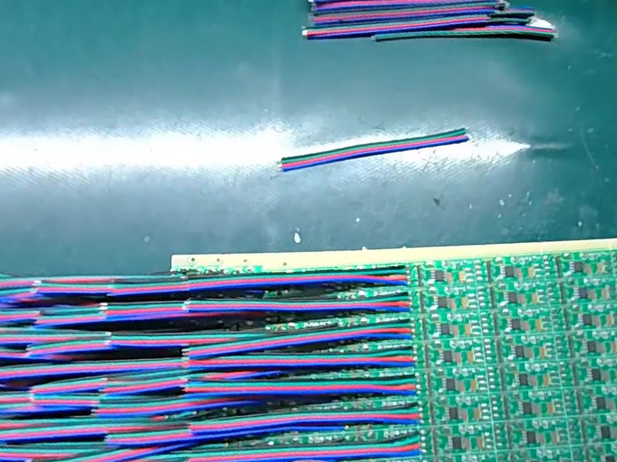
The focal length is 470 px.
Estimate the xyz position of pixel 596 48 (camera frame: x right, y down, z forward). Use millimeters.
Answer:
(154, -98, 242)

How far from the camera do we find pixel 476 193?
229mm

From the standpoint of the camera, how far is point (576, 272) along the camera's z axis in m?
0.210

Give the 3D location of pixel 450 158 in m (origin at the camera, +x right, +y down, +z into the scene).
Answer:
(0.072, -0.037, 0.233)

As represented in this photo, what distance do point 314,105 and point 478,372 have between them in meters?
0.152

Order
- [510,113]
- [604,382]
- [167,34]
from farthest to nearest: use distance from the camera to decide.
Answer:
[167,34]
[510,113]
[604,382]

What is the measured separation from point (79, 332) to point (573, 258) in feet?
0.727

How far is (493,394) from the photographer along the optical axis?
20.2 cm

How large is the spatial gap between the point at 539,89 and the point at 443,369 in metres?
0.152

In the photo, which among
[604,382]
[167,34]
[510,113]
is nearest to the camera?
[604,382]

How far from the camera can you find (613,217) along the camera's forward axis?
222 mm

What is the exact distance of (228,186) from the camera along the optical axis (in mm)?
239

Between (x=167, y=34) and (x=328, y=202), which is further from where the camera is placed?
(x=167, y=34)

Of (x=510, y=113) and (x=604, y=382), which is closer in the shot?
(x=604, y=382)

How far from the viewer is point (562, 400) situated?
0.199 m

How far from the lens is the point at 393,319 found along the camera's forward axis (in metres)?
0.211

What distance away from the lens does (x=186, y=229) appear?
0.234m

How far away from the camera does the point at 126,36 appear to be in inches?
10.23

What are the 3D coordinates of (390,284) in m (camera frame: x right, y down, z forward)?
(0.038, 0.024, 0.214)

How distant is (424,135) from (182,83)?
129 millimetres

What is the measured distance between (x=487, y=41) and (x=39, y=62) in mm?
234

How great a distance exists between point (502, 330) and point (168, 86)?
20.5 cm

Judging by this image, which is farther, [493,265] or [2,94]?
[2,94]
